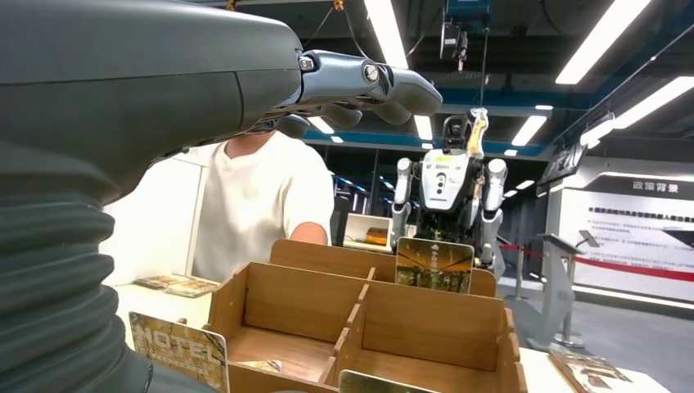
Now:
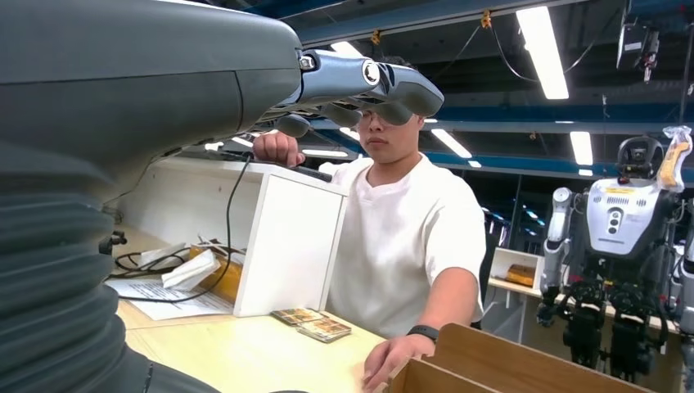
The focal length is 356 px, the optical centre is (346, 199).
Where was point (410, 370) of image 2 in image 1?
[250, 271]
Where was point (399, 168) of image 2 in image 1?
[255, 141]
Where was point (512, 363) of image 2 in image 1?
[317, 256]
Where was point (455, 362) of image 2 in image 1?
[283, 263]
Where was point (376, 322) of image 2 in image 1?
hidden
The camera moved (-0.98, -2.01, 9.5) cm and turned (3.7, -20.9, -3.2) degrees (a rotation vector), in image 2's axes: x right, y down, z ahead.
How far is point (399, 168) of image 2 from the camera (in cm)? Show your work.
Same point in image 1: (255, 141)
Lens distortion: small
Without the rotation = (255, 141) rotated by (-3.7, 20.9, 3.2) degrees = (390, 164)
Disparity in x = 390 - 399 = -9 px, too small to triangulate
Estimated depth ≈ 86.0 cm
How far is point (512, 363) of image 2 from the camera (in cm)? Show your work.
Same point in image 1: (317, 256)
Lens distortion: small
Without the rotation = (317, 256) rotated by (-3.7, 20.9, 3.2) degrees = (446, 285)
Disparity in y = 285 - 363 = -78 px
Pixels from centre = 285 - 199 = 86 px
Depth = (focal length * move down - pixels from centre * move ahead) / disparity = (356 * (-2.01) - 86 * 9.5) / (-78) = (-715.56 - 817) / (-78) = -1532.56 / (-78) = 19.6 cm
